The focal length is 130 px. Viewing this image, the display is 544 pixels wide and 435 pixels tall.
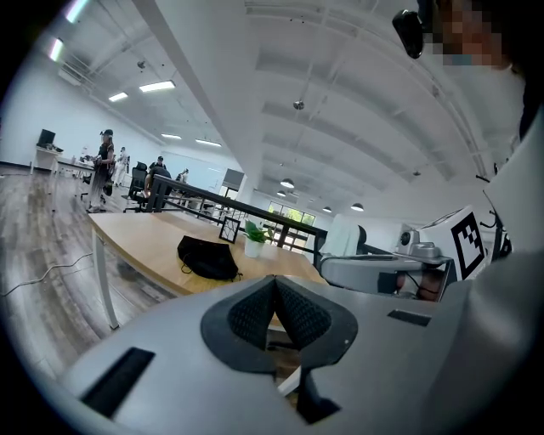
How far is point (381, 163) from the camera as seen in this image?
10.759 ft

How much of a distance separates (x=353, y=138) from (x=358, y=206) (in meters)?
2.657

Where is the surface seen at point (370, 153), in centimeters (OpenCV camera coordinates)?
(301.7, -189.2, 320.6)

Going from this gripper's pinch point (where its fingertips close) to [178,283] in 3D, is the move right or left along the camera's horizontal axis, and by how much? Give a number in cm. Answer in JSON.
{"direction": "left", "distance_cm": 26.8}

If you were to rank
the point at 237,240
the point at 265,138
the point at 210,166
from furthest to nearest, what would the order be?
1. the point at 210,166
2. the point at 265,138
3. the point at 237,240

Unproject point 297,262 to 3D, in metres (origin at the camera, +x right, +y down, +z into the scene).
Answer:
(0.170, 0.330, 0.829)

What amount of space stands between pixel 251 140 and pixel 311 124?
1.791 m

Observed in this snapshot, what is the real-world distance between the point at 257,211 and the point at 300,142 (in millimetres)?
3719

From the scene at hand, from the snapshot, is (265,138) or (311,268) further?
(265,138)

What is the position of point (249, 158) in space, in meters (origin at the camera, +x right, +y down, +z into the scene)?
(-0.791, -1.900, 4.129)

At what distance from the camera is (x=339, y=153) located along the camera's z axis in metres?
3.709

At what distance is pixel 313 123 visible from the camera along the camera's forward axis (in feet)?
9.940

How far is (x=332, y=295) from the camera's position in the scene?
2.60 inches

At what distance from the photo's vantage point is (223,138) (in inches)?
91.75

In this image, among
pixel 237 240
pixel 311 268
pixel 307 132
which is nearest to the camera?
pixel 311 268

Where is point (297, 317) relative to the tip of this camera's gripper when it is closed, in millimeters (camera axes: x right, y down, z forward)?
(8, 14, -40)

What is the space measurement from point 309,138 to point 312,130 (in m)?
0.330

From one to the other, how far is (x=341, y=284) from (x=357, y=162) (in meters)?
4.954

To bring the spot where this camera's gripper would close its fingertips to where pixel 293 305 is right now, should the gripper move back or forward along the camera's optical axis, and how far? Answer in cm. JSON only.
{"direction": "back", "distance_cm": 3.4}

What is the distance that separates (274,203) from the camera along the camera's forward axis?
6834 millimetres

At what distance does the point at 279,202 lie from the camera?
6.868 m

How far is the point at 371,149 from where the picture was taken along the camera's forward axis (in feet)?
10.065

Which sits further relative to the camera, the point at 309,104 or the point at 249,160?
the point at 249,160

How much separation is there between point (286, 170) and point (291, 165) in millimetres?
494

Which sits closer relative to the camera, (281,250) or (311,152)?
(281,250)

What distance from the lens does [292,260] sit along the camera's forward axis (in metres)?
0.846

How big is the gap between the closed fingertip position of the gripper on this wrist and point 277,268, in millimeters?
582
